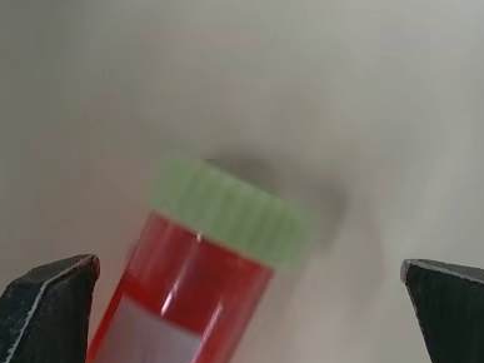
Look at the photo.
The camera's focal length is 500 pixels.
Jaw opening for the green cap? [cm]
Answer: Around 1.4cm across.
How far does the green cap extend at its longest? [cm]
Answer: around 3.6cm
